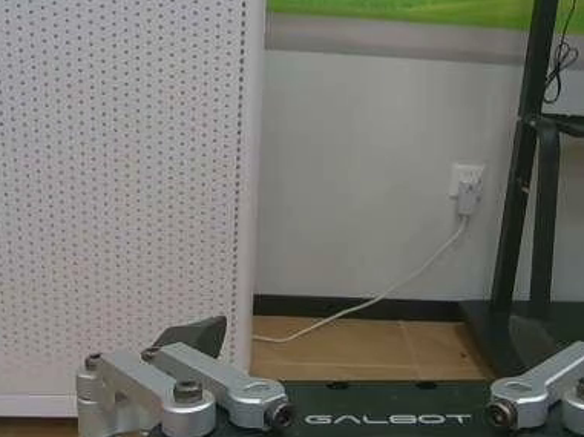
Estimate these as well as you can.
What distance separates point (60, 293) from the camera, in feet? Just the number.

3.4

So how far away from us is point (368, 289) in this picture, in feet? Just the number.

5.3

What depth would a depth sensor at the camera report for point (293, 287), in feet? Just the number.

5.3

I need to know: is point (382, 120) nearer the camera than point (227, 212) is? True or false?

false

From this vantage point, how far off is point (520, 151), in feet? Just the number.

4.4

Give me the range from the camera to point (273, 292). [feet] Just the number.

5.3

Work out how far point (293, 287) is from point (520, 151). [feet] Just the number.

2.2

